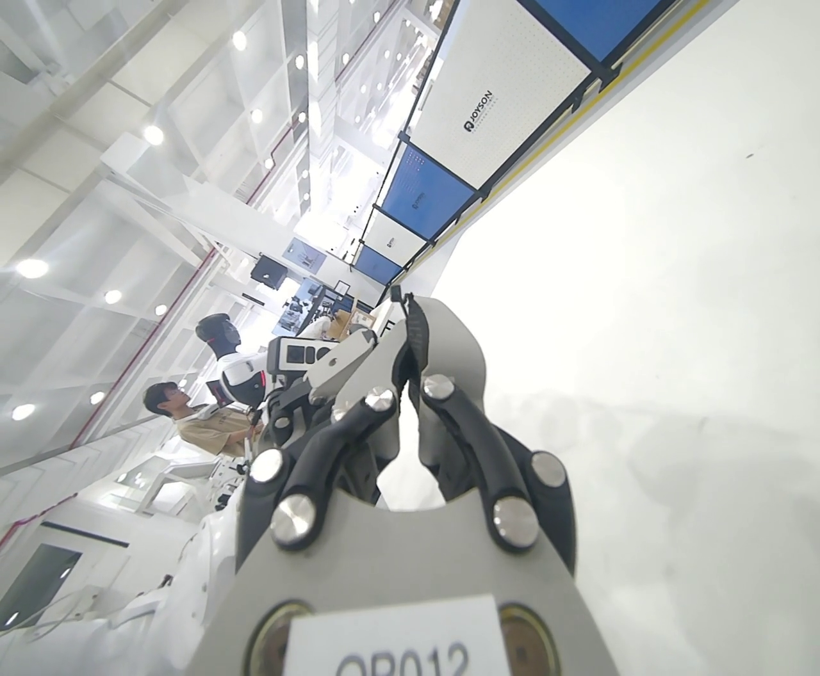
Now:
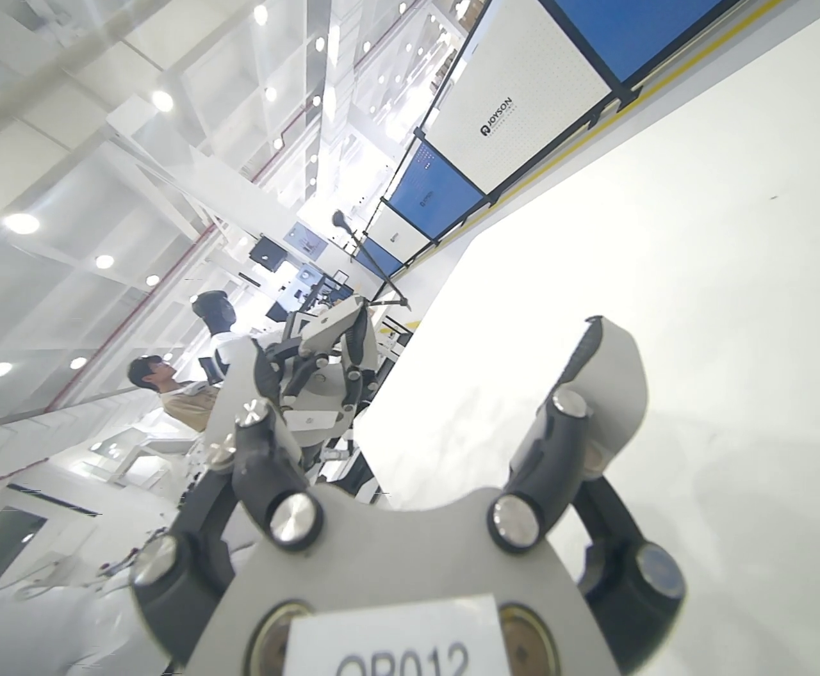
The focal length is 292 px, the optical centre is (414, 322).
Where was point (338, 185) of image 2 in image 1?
[331, 198]
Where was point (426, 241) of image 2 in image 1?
[423, 242]
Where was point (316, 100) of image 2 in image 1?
[302, 116]
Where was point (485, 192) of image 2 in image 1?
[476, 187]
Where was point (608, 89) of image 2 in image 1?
[588, 71]
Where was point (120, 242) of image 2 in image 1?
[126, 276]
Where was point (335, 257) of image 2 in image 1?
[335, 268]
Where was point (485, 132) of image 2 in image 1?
[469, 127]
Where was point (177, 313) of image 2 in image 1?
[187, 339]
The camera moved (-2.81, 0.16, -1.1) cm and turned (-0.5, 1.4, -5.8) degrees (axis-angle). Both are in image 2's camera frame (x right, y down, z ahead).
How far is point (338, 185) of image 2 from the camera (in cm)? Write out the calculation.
Same point in image 1: (331, 198)
Lens distortion: small
Without the rotation = (331, 198) rotated by (0.5, -1.4, 5.8) degrees = (336, 186)
Parallax in x = 336 − 338 = -2 px, too small to triangulate
Depth by eye ≈ 594.7 cm
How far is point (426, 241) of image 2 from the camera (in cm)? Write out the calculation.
Same point in image 1: (423, 242)
Lens distortion: small
Without the rotation = (423, 242) rotated by (0.5, -1.4, 5.8) degrees = (424, 240)
Parallax in x = 424 − 426 = -2 px, too small to triangulate
Depth by eye ≈ 431.1 cm
